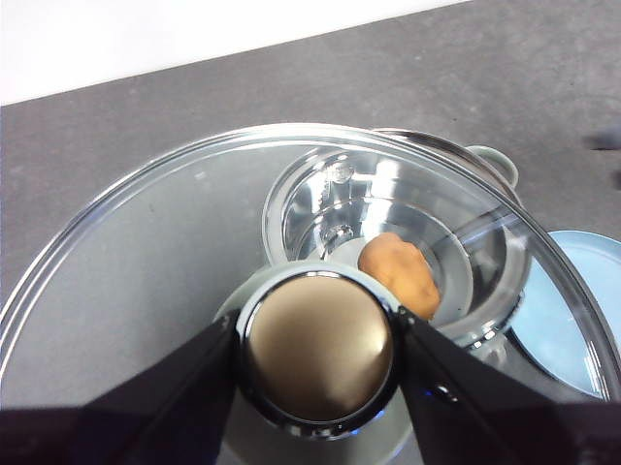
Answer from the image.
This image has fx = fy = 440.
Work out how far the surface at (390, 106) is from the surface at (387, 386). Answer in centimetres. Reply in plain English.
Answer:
As the crow flies, the surface at (390, 106) to the surface at (387, 386) is 63.8 cm.
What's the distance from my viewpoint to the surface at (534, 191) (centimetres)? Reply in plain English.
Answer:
In this image, the depth of the surface at (534, 191) is roughly 59.5 cm.
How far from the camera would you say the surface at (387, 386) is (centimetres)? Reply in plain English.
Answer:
The camera is separated from the surface at (387, 386) by 10.6 cm.
